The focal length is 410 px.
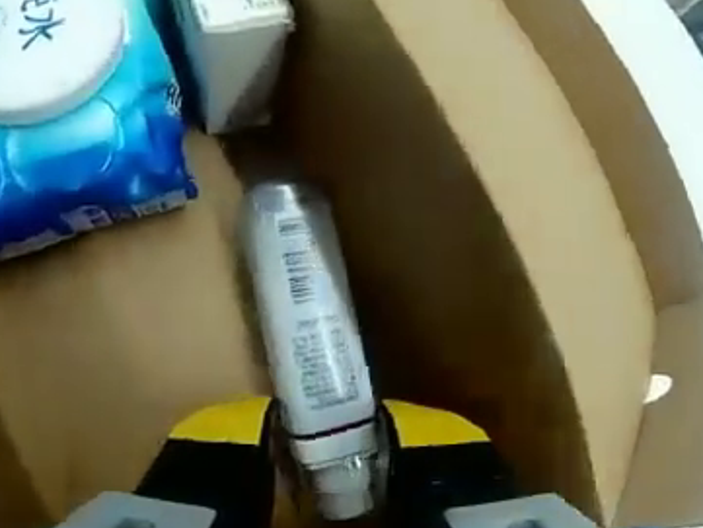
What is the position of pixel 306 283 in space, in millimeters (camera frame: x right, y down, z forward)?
(-11, 5, 101)

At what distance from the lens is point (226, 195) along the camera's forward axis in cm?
14.6

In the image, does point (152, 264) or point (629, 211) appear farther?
point (629, 211)

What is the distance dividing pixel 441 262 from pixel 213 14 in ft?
0.292

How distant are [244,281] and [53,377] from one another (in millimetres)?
80

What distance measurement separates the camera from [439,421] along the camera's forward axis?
0.099m

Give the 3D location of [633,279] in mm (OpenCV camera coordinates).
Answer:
(126, 10, 152)

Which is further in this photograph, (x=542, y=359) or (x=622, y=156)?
(x=622, y=156)

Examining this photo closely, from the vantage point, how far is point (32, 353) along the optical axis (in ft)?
0.361

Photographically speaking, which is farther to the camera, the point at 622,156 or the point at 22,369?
the point at 622,156

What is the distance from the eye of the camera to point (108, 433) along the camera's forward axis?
11.6 cm

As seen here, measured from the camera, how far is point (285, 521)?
12.8cm

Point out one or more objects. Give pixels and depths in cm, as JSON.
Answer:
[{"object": "wipes pack", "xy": [41, 73], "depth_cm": 7.6}, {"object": "silver can", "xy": [302, 308], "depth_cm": 10.0}]

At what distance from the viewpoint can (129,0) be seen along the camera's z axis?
9.3 centimetres

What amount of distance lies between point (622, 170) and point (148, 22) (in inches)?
8.42

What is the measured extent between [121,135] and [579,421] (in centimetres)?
13.2

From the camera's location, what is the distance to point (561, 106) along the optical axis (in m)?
0.165

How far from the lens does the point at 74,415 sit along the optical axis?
112 millimetres
